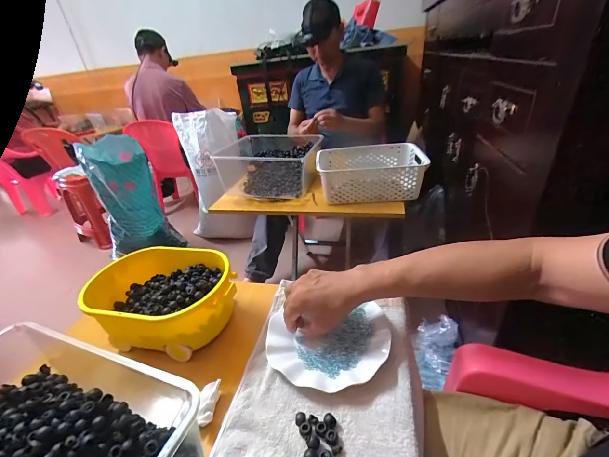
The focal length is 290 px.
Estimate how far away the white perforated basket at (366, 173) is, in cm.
92.0
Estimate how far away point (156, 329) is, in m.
0.453
